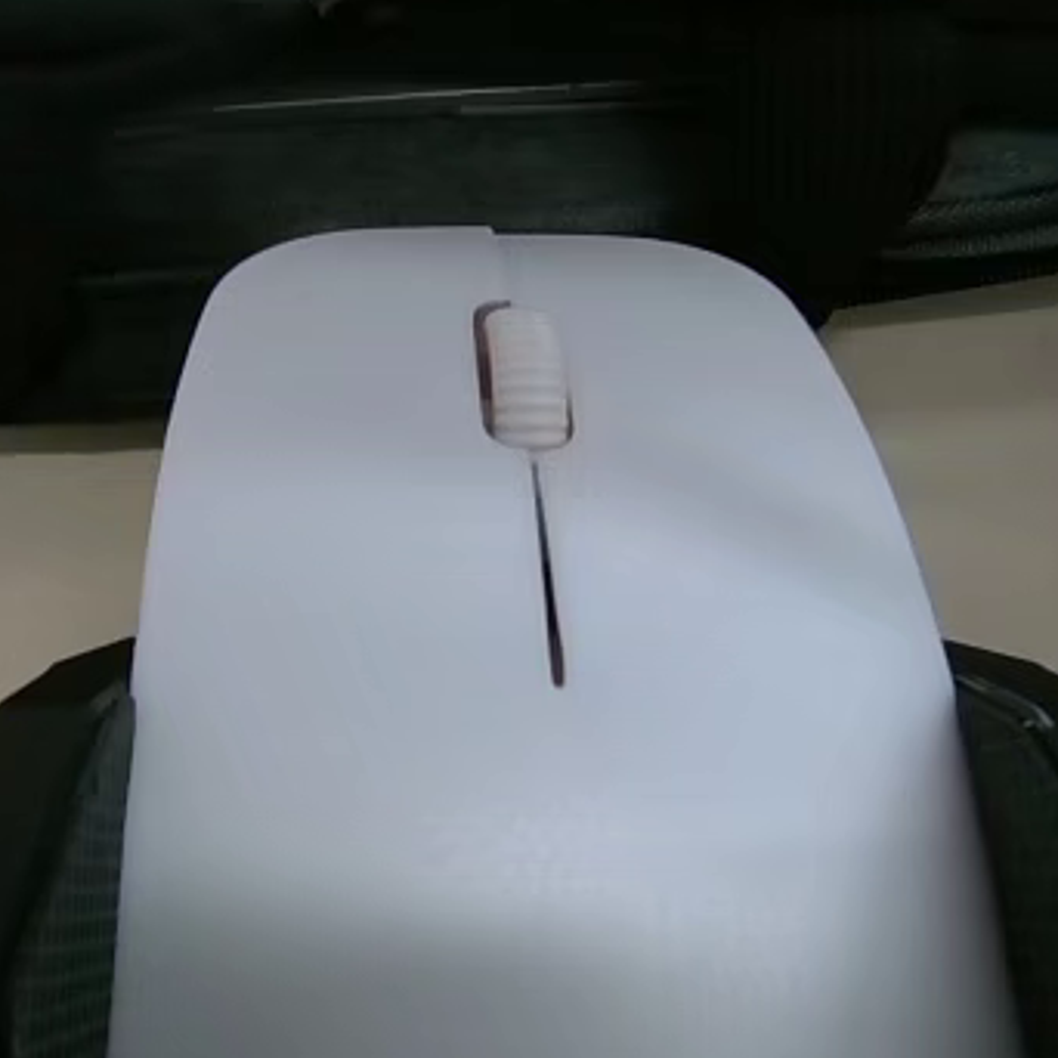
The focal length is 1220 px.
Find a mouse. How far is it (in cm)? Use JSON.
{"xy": [558, 951], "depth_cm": 7.2}
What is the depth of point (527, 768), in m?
0.078
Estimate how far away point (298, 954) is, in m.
0.072
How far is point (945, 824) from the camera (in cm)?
7.8
